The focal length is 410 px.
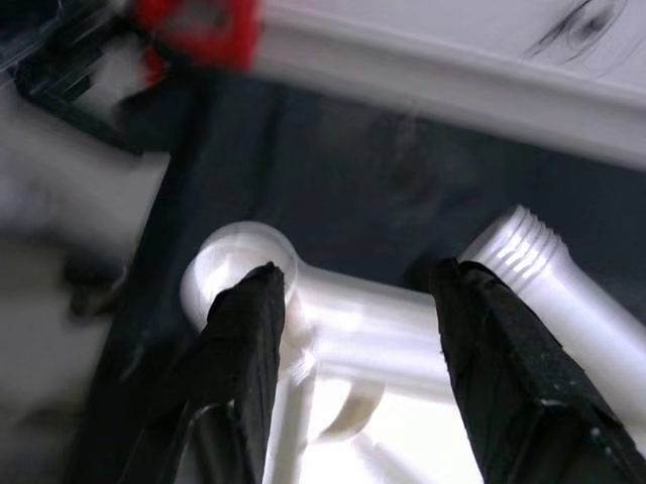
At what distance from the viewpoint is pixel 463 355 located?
0.081m

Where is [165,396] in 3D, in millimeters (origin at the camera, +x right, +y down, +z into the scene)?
(-24, 25, 63)

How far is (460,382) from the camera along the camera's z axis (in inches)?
3.21

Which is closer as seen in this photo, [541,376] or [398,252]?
[541,376]

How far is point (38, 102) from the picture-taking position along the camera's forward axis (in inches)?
7.38

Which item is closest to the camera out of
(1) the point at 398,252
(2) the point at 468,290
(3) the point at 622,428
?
(3) the point at 622,428

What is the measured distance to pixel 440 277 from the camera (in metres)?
0.095

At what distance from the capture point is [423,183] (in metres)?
0.353

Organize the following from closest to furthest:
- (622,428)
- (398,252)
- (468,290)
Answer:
(622,428)
(468,290)
(398,252)

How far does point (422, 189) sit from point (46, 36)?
10.76 inches

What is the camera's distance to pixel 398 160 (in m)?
0.359

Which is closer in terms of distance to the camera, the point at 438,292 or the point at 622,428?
the point at 622,428

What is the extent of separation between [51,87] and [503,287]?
21.2cm

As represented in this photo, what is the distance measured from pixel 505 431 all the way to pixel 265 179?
27.4 cm

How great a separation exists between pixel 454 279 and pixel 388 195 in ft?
0.837

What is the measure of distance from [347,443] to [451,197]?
21.9 centimetres

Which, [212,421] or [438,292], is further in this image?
[438,292]

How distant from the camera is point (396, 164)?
357 mm

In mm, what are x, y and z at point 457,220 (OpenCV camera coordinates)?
(115, -16, 340)

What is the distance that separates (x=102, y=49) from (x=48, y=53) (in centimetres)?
2.8

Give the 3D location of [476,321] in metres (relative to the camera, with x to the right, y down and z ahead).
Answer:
(0.029, 0.015, 0.076)

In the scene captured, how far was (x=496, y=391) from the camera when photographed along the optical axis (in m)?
0.068

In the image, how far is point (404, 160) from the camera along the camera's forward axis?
361mm
